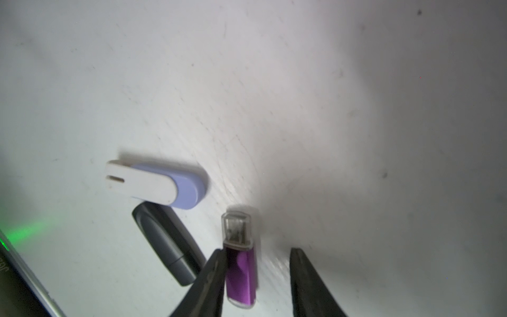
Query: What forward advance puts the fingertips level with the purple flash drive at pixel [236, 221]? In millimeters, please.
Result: approximately 5mm
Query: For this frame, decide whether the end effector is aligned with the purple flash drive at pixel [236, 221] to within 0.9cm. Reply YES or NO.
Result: NO
